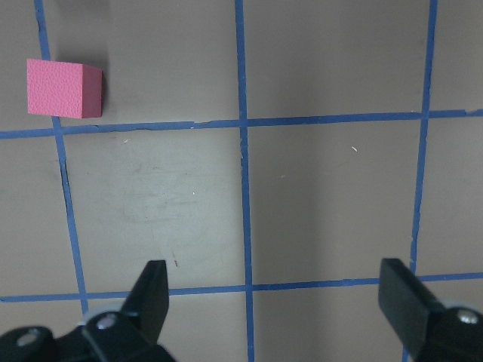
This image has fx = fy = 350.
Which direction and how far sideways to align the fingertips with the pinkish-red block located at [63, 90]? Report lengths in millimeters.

220mm left.

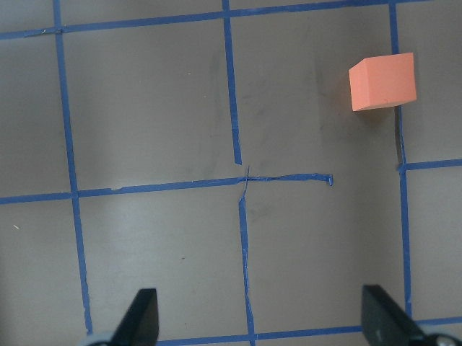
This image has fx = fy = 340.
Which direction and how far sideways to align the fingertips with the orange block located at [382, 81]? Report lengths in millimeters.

175mm right.

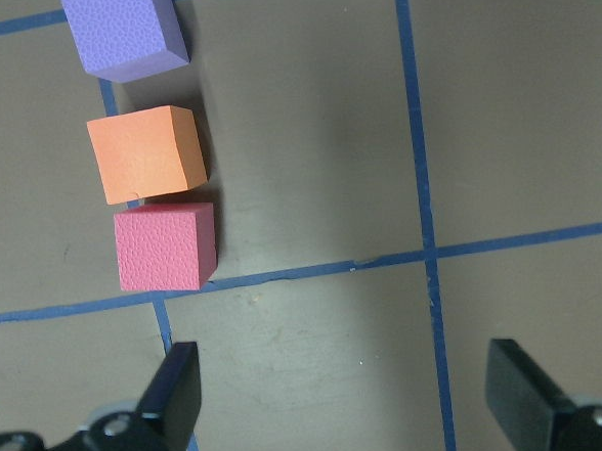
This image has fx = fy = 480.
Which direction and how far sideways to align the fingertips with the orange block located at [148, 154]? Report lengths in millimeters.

128mm left.

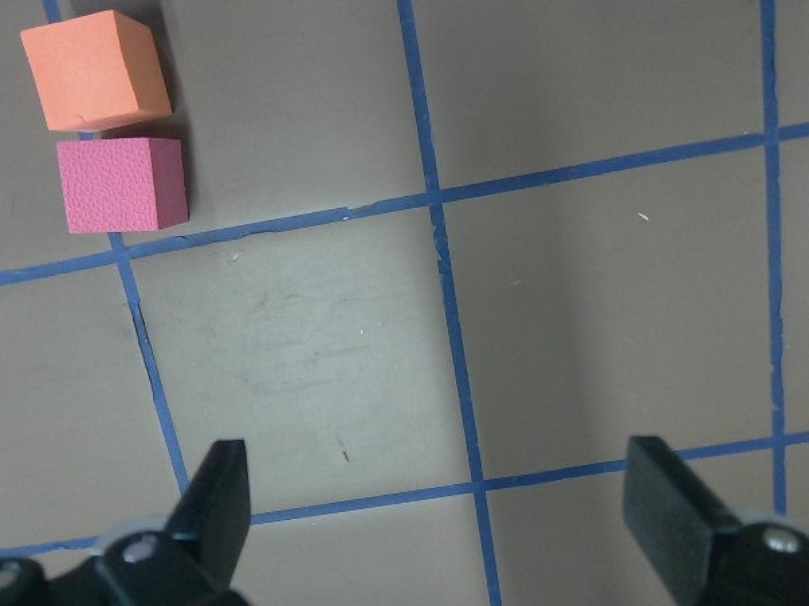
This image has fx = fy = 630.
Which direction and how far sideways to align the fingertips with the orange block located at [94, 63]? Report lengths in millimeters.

199mm left.

